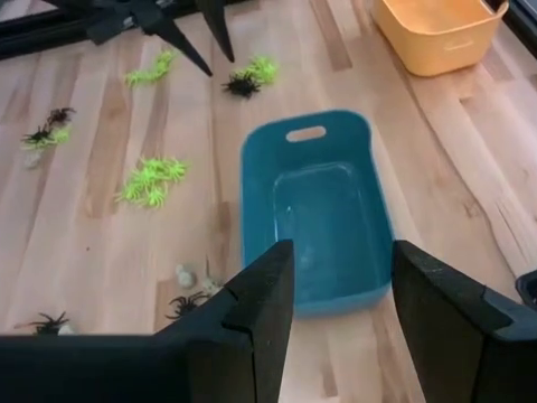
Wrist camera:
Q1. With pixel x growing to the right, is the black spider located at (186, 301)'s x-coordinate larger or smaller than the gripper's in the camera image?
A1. smaller

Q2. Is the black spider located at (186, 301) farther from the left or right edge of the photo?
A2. right

